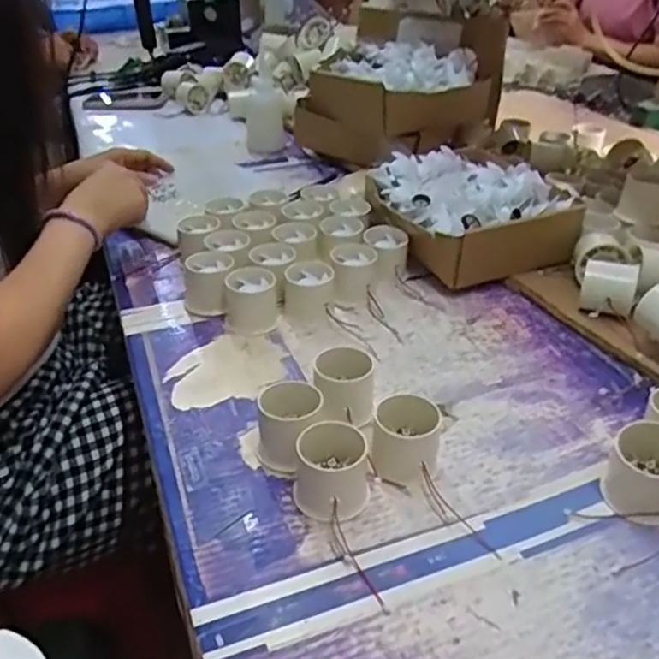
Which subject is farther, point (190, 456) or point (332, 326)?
point (332, 326)

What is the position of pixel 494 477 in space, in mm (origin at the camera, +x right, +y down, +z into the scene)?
(128, 115, 518)

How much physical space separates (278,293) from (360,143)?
43.6cm

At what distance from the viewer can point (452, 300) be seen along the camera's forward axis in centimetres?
73.9

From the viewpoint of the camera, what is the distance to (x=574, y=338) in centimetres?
67.5

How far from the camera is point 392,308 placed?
2.392 ft

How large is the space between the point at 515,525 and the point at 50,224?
1.778 ft

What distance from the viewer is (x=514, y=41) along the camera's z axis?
2.141 meters

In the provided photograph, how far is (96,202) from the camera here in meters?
0.759

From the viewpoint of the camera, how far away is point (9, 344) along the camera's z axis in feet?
1.889

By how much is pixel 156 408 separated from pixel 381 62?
695 mm

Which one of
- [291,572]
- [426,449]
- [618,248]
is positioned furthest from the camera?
[618,248]

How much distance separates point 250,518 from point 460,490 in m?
0.159

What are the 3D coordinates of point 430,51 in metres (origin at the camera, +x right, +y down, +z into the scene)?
(0.158, -0.433, 1.038)

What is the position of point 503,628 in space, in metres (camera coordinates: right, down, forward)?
(0.108, 0.186, 0.415)

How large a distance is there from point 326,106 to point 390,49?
14.7 centimetres

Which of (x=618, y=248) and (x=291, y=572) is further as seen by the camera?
(x=618, y=248)

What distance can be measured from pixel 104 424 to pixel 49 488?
0.275ft

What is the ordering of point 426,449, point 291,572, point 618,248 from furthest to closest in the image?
point 618,248, point 426,449, point 291,572

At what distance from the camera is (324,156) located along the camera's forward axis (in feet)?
3.519

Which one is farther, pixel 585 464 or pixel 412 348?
pixel 412 348

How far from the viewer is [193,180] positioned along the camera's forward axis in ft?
3.342

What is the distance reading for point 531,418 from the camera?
568 millimetres
